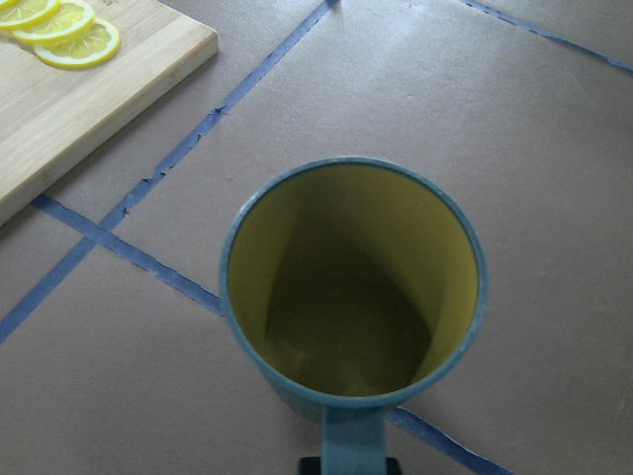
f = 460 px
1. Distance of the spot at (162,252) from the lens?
approx. 10.9 inches
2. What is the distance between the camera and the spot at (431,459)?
approx. 9.2 inches
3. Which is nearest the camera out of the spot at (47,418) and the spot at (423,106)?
the spot at (47,418)
